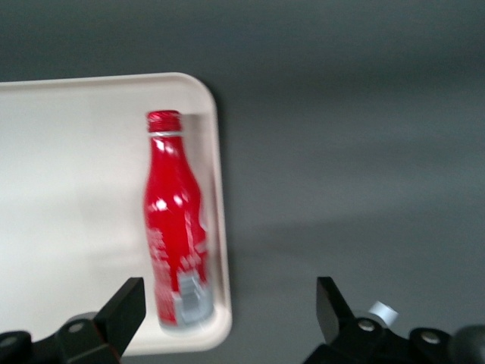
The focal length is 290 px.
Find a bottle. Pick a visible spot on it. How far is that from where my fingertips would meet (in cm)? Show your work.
Where the fingertips would meet: pixel (227, 282), depth ~ 15.5 cm
Bottle: pixel (172, 206), depth ~ 25.2 cm
Forward = object depth - fingertip depth = 25.2 - 15.5 = 9.7 cm
Right of the fingertips ~ -5.4 cm
Down from the fingertips ~ -3.2 cm
Distance = sqrt(forward**2 + right**2 + down**2) = sqrt(9.7**2 + (-5.4)**2 + (-3.2)**2) = 11.6 cm
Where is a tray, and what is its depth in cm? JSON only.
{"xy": [74, 153], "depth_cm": 27.4}
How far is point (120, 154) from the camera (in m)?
0.28
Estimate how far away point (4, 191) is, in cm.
27.5
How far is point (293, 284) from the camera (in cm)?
30.1
